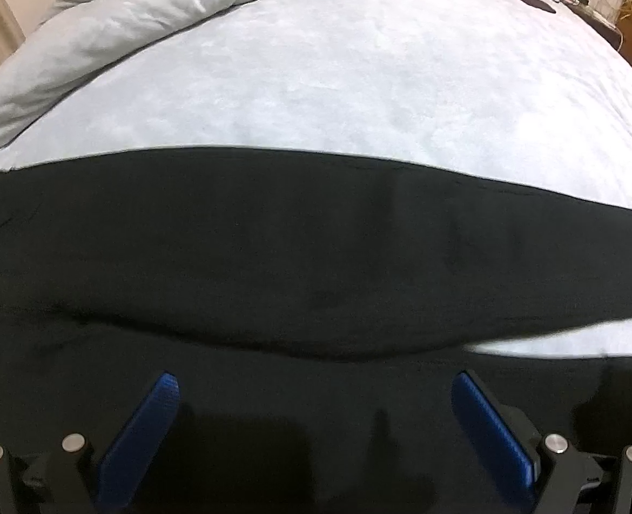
Tell which is farther away: pixel (101, 128) or pixel (566, 220).
pixel (101, 128)
Tell which is farther away: pixel (282, 363) or pixel (269, 213).
pixel (269, 213)
Estimate the camera's range to pixel (571, 286). (Unit: m)
~0.213 m
Estimate the distance between the camera and pixel (239, 258). (Unit: m)
~0.219 m
How far off is pixel (260, 310) from whoever took this picture (m)?
~0.202 m
Could you tell me how far apart pixel (239, 258) and pixel (269, 213) really are (m)?
~0.040 m
